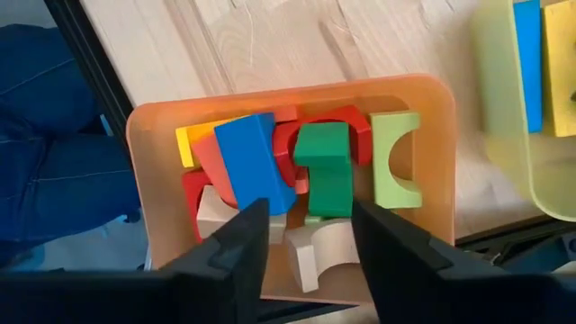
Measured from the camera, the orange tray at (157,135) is 19 cm away.
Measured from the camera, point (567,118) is 17 cm away.
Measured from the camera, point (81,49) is 25 cm away.
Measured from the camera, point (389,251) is 8 cm away.
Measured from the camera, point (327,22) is 20 cm away.
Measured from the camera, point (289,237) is 18 cm away.
